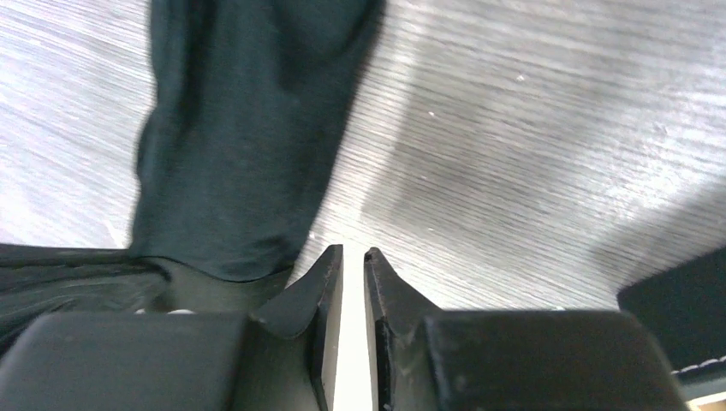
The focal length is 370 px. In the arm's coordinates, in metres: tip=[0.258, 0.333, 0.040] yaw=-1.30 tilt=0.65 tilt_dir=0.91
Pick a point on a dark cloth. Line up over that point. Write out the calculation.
Dark cloth: at (258, 60)
Where the gripper would land: (375, 230)
Gap right in the image ≈ -0.045 m
Gap up in the image ≈ 0.074 m
Image right, in the arm's axes = (cos(yaw), sin(yaw)) = (cos(-1.30), sin(-1.30)) = (0.267, -0.964)
Image up, in the arm's axes = (-sin(yaw), cos(yaw)) = (0.964, 0.267)
Move = gap right · image right + gap up · image up = -0.045 · (0.267, -0.964) + 0.074 · (0.964, 0.267) = (0.059, 0.063) m
Target = tip + move = (0.258, 0.333) + (0.059, 0.063) = (0.317, 0.396) m
Distance to move = √(0.059² + 0.063²) = 0.086 m
Lined up before the move (within 0.02 m)? 0.086 ≥ 0.02, so no
